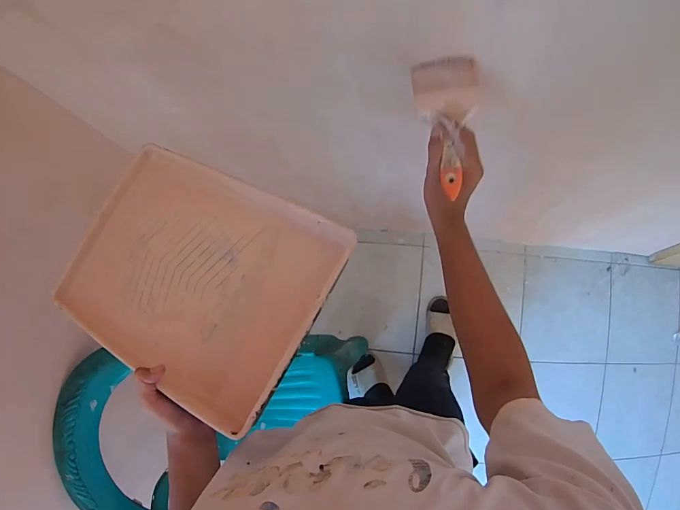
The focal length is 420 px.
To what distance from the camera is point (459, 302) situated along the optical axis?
530 mm

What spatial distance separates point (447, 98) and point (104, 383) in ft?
2.95

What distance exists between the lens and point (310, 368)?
1062 millimetres

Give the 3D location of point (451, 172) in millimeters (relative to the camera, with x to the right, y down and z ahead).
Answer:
(145, -107, 524)

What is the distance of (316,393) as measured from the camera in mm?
1046

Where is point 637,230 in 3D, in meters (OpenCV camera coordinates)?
(1.022, -0.087, 1.162)

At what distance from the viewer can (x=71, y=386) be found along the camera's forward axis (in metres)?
0.75

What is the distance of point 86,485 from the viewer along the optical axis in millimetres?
716

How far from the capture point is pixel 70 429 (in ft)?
2.36

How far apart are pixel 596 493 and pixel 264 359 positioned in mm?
407

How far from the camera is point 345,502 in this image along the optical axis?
26.9 cm

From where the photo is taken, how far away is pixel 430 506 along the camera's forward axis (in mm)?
251

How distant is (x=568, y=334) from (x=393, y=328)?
0.66m

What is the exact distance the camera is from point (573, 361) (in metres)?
1.31

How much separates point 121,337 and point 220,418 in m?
0.17

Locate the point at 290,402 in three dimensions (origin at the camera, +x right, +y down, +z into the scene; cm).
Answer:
(-12.3, 38.2, 103.0)
